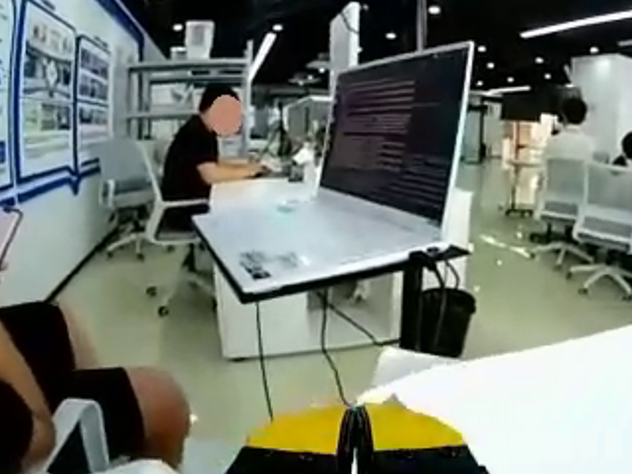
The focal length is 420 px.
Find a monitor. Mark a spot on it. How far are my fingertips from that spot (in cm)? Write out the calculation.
Where the fingertips would meet: at (387, 386), depth: about 12.8 cm
Monitor: at (397, 113), depth: about 57.8 cm
Ahead = object depth - fingertip depth = 57.8 - 12.8 = 45.0 cm
Right of the fingertips: about 5.3 cm
Down from the fingertips: about -20.2 cm
Distance = sqrt(ahead^2 + right^2 + down^2) = sqrt(45.0^2 + 5.3^2 + (-20.2)^2) = 49.6 cm
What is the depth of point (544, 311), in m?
2.48
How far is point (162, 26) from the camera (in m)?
4.79
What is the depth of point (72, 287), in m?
2.47
